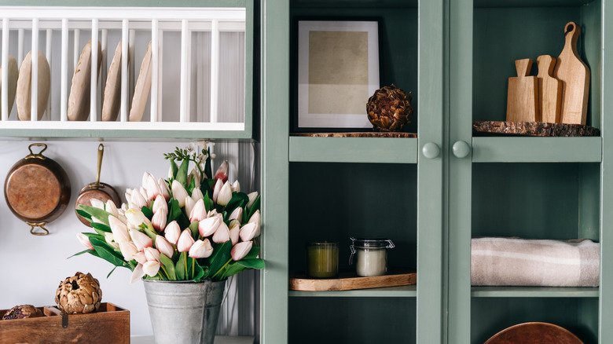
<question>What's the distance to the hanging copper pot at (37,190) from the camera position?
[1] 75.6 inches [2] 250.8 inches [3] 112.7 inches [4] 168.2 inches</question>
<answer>[1]</answer>
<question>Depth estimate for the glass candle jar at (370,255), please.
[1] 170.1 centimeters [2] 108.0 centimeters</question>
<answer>[1]</answer>
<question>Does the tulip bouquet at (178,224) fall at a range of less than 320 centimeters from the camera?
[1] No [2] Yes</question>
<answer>[2]</answer>
